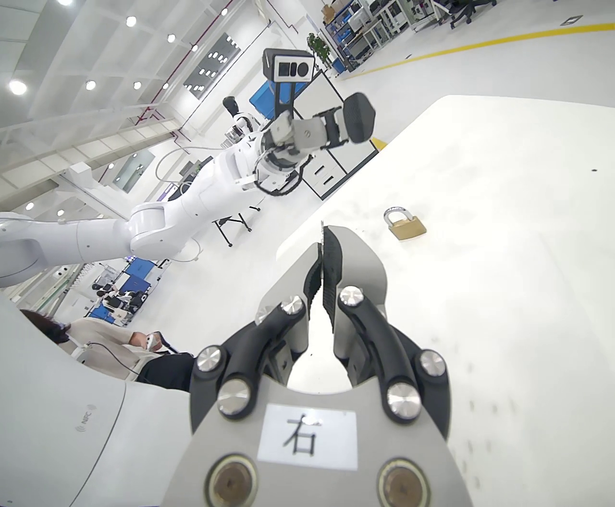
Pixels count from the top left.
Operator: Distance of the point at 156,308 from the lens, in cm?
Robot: 409.9 cm.
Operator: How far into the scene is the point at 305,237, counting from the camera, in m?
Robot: 0.596 m.
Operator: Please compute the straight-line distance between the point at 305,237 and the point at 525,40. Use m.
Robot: 2.596 m.
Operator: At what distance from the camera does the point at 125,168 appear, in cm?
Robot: 484.8 cm.
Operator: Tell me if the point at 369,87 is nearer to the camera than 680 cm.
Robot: Yes.
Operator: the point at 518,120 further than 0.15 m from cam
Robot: Yes.
